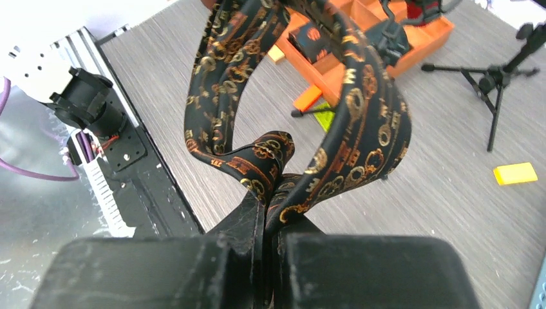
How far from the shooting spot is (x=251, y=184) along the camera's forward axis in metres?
0.106

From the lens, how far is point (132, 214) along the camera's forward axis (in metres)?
0.480

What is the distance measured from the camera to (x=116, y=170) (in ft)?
1.672

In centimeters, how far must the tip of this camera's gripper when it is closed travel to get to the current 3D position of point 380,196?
35.1

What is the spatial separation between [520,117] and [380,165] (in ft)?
1.742

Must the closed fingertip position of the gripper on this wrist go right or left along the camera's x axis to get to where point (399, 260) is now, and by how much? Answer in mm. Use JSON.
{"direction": "right", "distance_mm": 18}

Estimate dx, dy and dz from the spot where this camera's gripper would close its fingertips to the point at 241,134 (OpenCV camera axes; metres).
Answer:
(-0.058, -0.056, 0.369)

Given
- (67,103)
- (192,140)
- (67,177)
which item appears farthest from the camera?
(67,177)

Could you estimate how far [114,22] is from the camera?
2.299ft

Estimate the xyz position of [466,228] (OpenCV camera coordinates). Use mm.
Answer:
(291, 111, 417)

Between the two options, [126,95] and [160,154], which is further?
[126,95]

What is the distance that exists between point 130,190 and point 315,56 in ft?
1.346

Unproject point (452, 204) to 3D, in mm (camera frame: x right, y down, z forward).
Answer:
(279, 77, 433)

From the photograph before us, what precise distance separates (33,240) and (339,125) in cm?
61.5

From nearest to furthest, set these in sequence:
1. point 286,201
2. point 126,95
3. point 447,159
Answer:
point 286,201, point 447,159, point 126,95

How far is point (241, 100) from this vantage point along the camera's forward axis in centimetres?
54.5

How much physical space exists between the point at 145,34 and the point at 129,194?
38.2 cm

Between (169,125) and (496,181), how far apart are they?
0.576 m

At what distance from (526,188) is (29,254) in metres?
0.821

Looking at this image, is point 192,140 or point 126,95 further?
point 126,95

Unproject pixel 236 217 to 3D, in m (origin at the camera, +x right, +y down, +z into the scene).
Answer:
(-0.013, 0.021, 0.093)

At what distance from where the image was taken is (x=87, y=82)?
0.426 m

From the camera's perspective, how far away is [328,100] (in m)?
0.507

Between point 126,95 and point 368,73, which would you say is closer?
point 368,73

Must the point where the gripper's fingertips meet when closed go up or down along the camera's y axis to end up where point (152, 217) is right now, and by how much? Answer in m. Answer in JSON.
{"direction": "down", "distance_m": 0.090}

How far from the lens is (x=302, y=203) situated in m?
0.086

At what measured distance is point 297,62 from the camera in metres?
0.533
